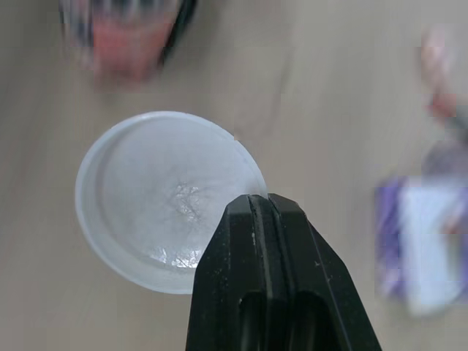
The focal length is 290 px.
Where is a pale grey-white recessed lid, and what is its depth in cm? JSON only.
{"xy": [158, 179], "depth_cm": 11.2}
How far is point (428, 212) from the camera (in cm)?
27.8
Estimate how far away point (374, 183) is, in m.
0.325
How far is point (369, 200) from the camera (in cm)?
31.6
